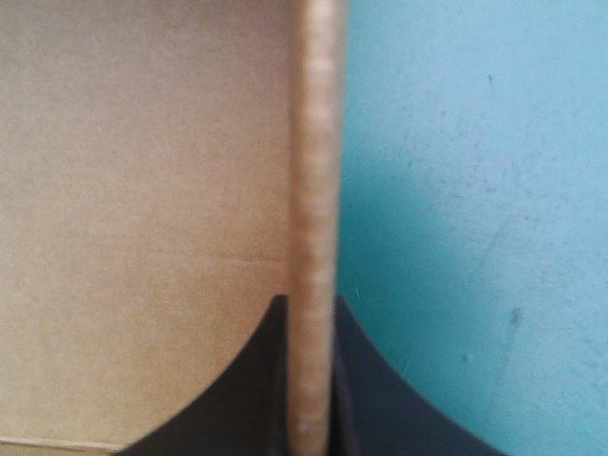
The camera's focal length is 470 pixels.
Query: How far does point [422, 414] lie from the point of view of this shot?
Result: approximately 7.0 centimeters
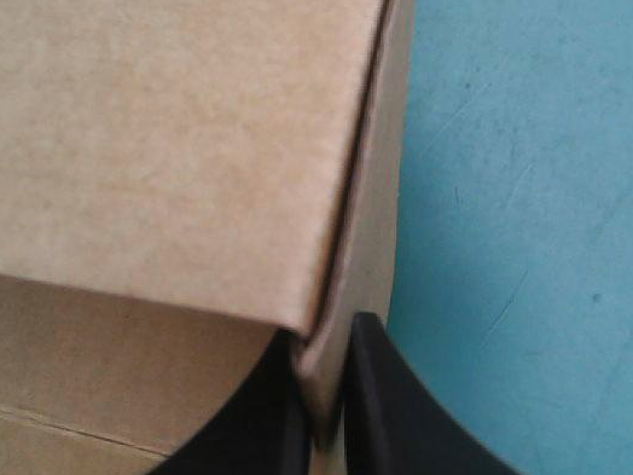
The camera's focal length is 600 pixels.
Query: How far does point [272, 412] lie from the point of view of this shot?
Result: approximately 8.4 centimeters
